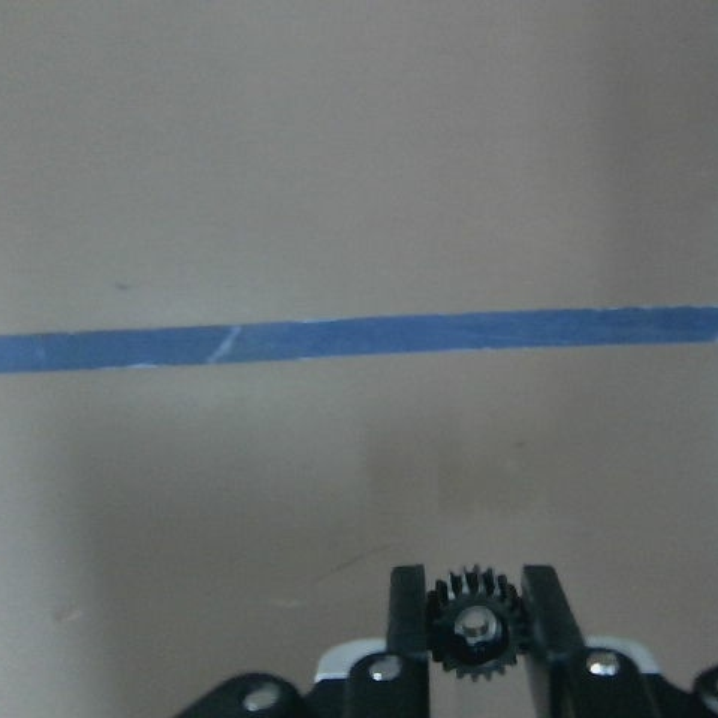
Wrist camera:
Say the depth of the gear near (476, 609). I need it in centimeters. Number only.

13.9

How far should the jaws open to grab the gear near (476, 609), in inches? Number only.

0.7

